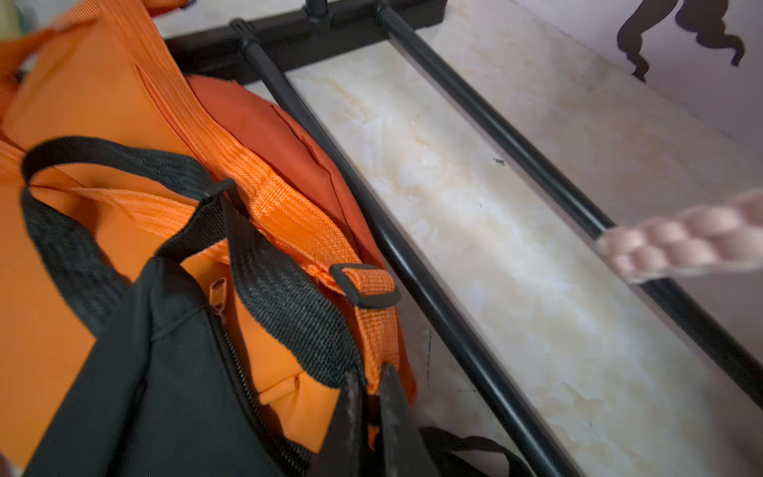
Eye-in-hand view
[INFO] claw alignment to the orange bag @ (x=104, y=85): left by 180mm, up by 88mm
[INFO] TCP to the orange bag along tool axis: 134mm
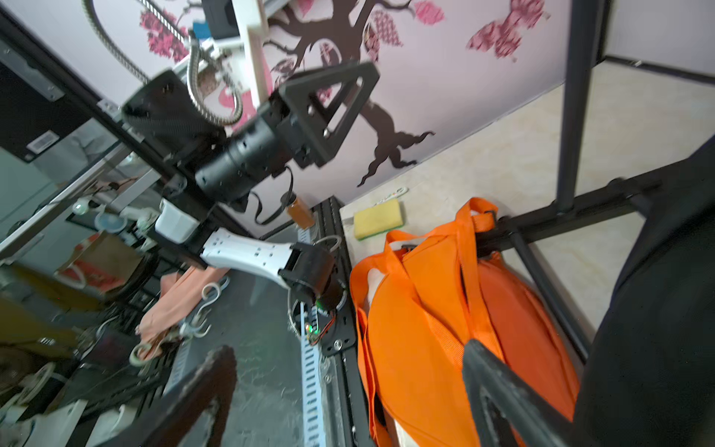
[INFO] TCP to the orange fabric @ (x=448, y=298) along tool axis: 221mm
